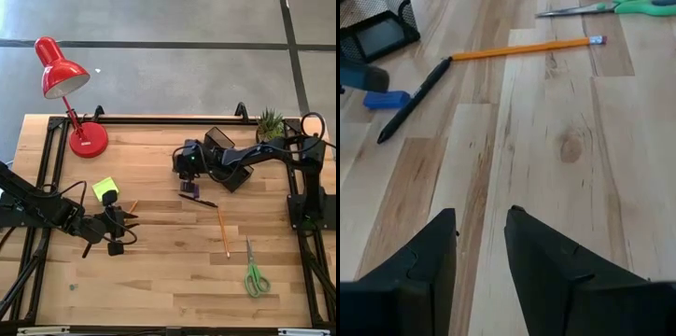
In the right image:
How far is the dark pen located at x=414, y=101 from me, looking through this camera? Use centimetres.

30.4 cm

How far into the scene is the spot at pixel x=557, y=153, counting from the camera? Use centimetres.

26.3 cm

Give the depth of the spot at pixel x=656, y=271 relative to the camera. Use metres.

0.204 m

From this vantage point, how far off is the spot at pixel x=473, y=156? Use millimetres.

264 mm

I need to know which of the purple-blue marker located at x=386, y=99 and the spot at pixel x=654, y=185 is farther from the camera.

the purple-blue marker located at x=386, y=99

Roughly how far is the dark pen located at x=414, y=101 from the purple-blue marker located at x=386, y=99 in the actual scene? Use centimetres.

3.1 cm

